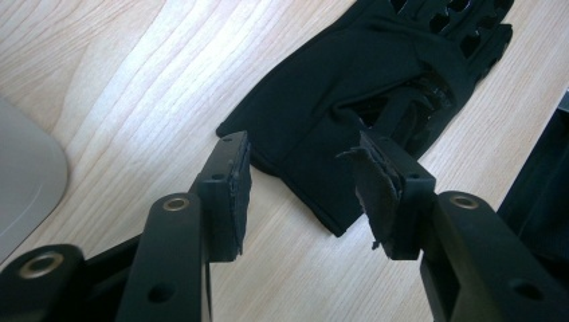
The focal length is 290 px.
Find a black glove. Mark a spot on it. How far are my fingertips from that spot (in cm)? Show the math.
Where the fingertips would meet: pixel (297, 148), depth ≈ 10.8 cm
Black glove: pixel (384, 74), depth ≈ 17.5 cm
Forward = object depth - fingertip depth = 17.5 - 10.8 = 6.7 cm
Right of the fingertips ≈ 5.5 cm
Down from the fingertips ≈ -4.8 cm
Distance = √(forward² + right² + down²) = √(6.7² + 5.5² + (-4.8)²) = 9.9 cm
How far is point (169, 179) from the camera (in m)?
0.163
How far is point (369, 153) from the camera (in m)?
0.098
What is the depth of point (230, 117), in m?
0.166
